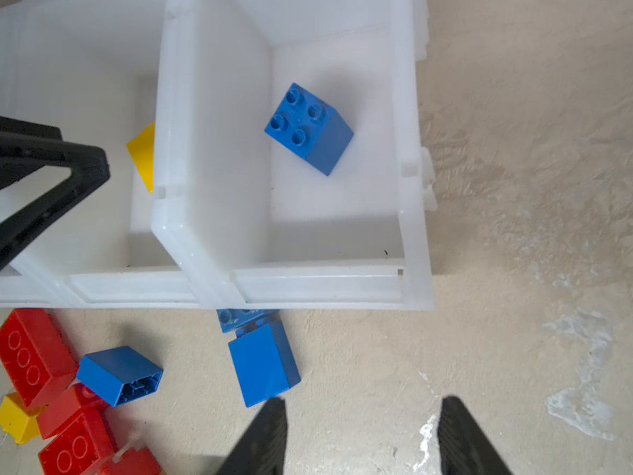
**Is the oblong blue brick at [264, 362] nearer than 30 cm to the camera or not?**
Yes.

**which is nearer, point [94, 279] or point [556, 39]**
I'd say point [556, 39].

**Could you estimate how far point [16, 39] is from the camera?**
About 24.4 cm from the camera.

**Work out how far point [573, 366] is from the camera's viewpoint.**
Approximately 17.4 cm.

